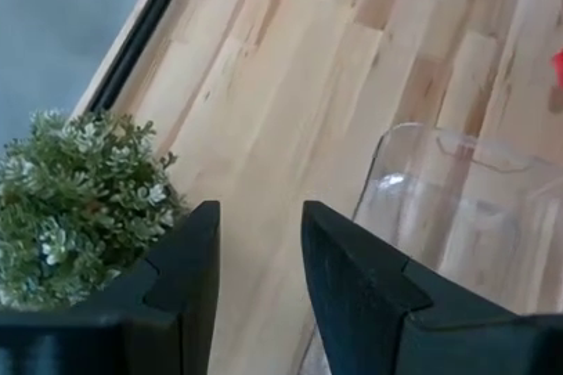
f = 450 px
[request] Exercise: find the lateral displacement from the fingertips to the leafy green plant at (x=74, y=205). Answer in cm.
[reply] 11.1 cm left
[request] Suppose you drive the end effector forward by 10 cm. Would you still come up short of the leafy green plant at (x=74, y=205)?
[reply] Yep
